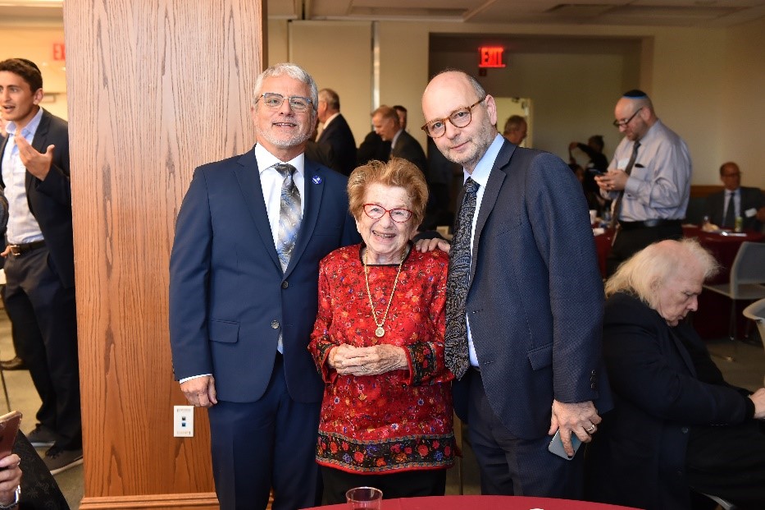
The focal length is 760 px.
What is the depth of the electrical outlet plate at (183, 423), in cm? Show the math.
Opposite edges: (183, 405), (183, 437)
True size ≈ 13.6 cm
Size in pixels = 437 − 405 = 32 px
Distance from the camera = focal length × true size ÷ size in pixels = 760 × 13.6 ÷ 32 = 323.0 cm
